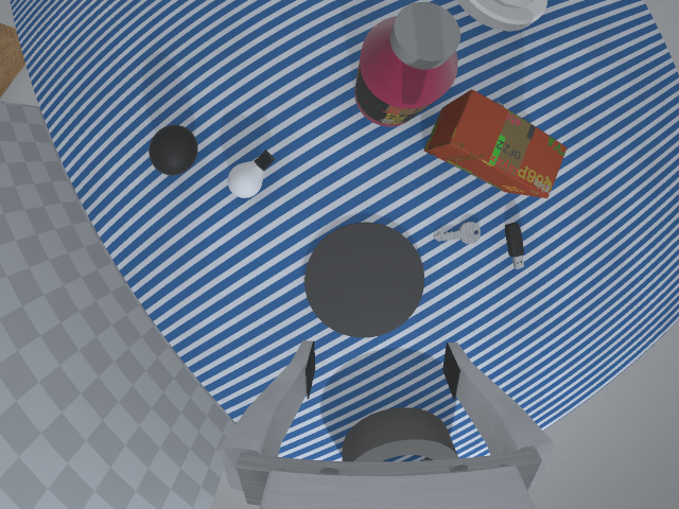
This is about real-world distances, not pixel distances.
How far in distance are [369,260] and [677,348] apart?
1.84 meters

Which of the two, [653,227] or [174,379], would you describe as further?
[174,379]

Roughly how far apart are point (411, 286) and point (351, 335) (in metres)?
0.07

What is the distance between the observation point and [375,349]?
0.30 metres

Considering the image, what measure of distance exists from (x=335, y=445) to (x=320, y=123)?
0.31m

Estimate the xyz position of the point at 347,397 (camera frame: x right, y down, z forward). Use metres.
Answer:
(0.007, 0.135, 0.317)

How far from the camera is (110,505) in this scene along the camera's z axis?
364 millimetres

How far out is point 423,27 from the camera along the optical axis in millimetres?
129

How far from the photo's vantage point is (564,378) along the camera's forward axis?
0.32 m

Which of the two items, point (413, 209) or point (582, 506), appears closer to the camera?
point (413, 209)

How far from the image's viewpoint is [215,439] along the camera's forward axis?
694 millimetres

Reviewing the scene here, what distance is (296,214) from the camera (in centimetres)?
27.9

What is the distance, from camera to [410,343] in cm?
30.4

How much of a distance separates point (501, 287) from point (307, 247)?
0.571 ft

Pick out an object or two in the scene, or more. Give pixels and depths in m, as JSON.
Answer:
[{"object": "plug", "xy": [515, 244], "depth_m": 0.271}, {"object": "ball", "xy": [173, 150], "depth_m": 0.231}, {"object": "key", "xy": [462, 233], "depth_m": 0.278}, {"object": "box", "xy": [495, 145], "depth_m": 0.198}, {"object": "bottle", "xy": [406, 64], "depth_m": 0.144}, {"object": "bulb", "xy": [249, 176], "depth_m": 0.248}]

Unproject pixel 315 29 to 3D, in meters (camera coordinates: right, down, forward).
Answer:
(-0.021, -0.181, 0.245)

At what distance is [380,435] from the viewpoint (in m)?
0.29
